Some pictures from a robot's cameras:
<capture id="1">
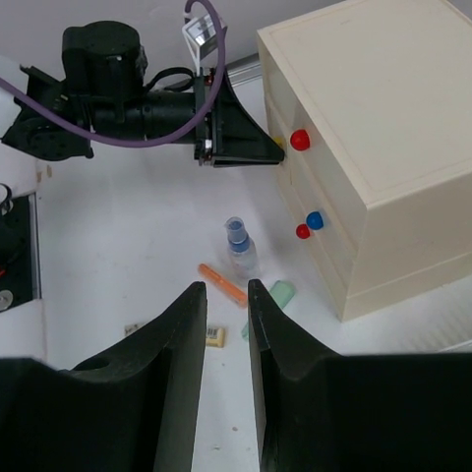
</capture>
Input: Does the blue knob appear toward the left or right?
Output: right
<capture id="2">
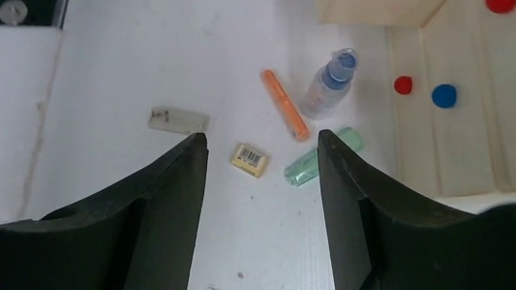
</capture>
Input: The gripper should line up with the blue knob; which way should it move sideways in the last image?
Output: right
